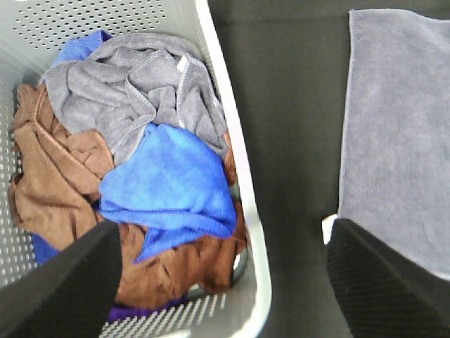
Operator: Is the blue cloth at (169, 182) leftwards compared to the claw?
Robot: yes
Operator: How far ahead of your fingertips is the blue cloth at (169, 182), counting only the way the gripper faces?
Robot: ~0.243 meters
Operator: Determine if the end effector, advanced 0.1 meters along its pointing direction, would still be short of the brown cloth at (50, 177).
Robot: yes
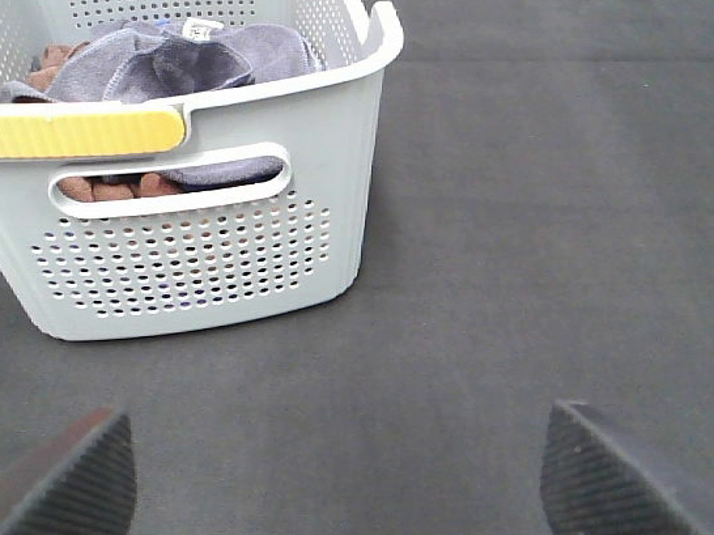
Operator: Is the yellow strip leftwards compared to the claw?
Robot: yes
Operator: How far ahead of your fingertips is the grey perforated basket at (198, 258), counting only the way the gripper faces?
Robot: ~0.262 meters
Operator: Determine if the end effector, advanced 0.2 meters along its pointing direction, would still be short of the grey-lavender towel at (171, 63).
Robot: yes
